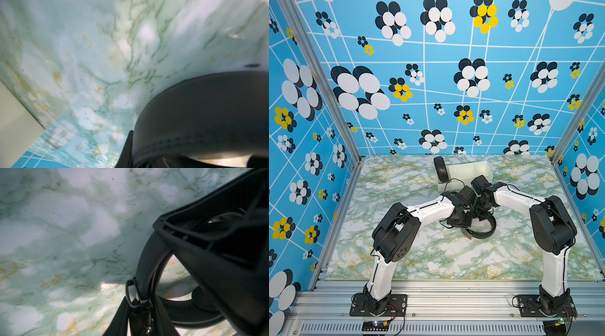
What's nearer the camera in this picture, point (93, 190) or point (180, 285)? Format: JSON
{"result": "point (93, 190)"}
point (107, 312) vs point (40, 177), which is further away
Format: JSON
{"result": "point (107, 312)"}
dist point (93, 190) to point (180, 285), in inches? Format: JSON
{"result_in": 5.8}
